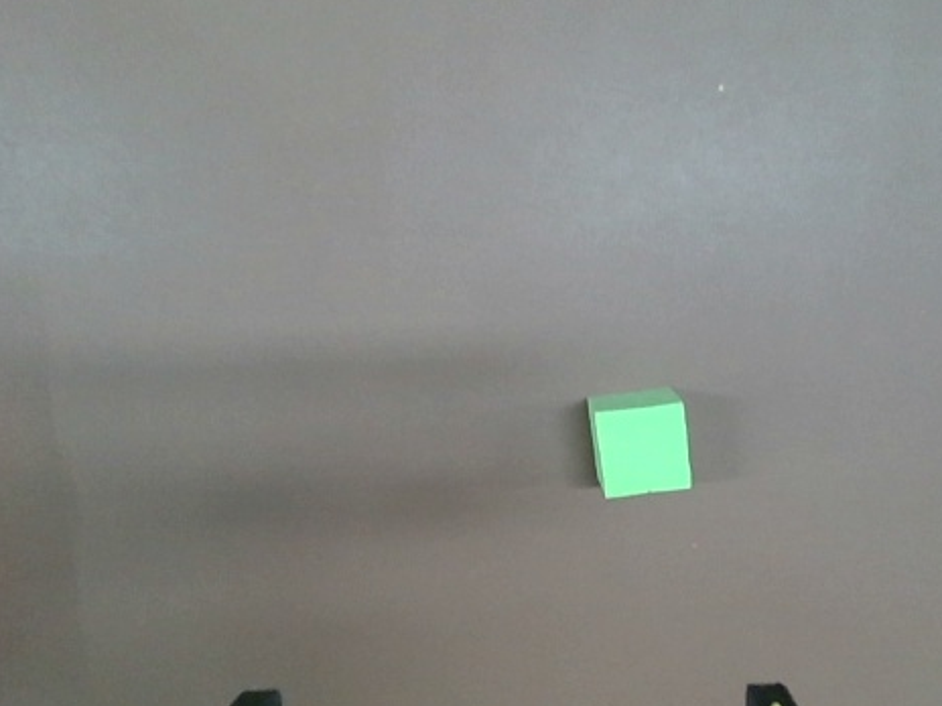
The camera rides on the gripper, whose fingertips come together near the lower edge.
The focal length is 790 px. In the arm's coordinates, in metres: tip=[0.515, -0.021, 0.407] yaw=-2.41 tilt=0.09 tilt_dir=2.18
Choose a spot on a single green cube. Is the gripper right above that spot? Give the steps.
Single green cube: at (640, 443)
Going straight down, the gripper lands at: (554, 379)
Gap right in the picture ≈ 0.058 m
Gap up in the picture ≈ -0.034 m
Picture right, in the arm's axes = (cos(yaw), sin(yaw)) = (cos(-2.41), sin(-2.41)) = (-0.744, -0.668)
Picture up, in the arm's axes = (-sin(yaw), cos(yaw)) = (0.668, -0.744)
Move = gap right × picture right + gap up × picture up = 0.058 × (-0.744, -0.668) + (-0.034) × (0.668, -0.744) = (-0.066, -0.013) m
Goal = tip + move = (0.515, -0.021) + (-0.066, -0.013) = (0.449, -0.034) m
Distance to move = √((-0.066)² + (-0.013)²) = 0.067 m
Lined up (within 0.02 m)? 0.067 ≥ 0.02, so no
